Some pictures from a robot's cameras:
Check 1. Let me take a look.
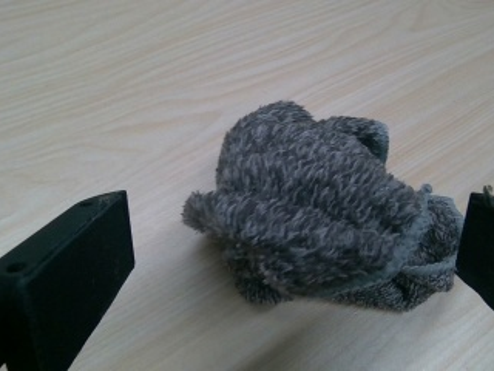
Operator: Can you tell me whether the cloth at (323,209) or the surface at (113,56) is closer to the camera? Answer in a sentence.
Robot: Looking at the cloth at (323,209) and the surface at (113,56), what sits nearer the lens is the cloth at (323,209).
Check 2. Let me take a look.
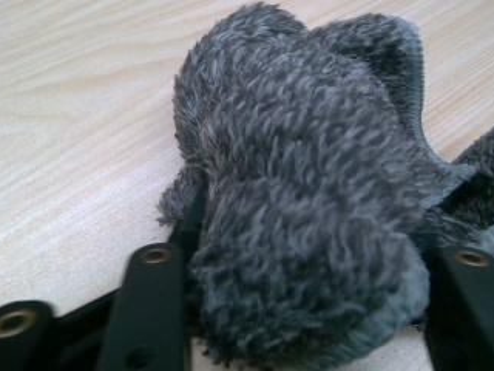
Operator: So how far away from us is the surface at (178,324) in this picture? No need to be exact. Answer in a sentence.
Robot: Looking through the camera, the surface at (178,324) is about 2 inches away.
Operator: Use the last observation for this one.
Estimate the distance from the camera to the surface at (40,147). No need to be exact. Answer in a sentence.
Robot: The estimated depth of the surface at (40,147) from the camera is 5 inches.
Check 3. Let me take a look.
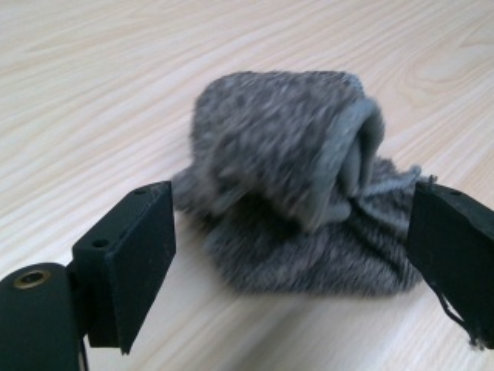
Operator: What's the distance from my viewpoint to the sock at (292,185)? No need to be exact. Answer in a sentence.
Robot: From the viewpoint of this photo, the sock at (292,185) is 5 inches away.
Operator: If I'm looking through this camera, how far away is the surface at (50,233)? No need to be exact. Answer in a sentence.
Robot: The distance between the lens and the surface at (50,233) is 6 inches.
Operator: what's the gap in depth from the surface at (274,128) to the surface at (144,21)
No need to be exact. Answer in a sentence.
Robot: How much farther the surface at (144,21) is than the surface at (274,128) from the camera: 5 inches.
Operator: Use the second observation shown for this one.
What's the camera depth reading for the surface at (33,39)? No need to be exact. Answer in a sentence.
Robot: Relative to the camera, the surface at (33,39) sits at a depth of 6 inches.
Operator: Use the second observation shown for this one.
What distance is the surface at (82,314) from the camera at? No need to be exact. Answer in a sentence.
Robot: The surface at (82,314) lies at roughly 3 inches from the camera.
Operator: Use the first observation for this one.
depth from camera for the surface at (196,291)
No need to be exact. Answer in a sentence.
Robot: Seen from the camera, the surface at (196,291) lies at a depth of 6 inches.
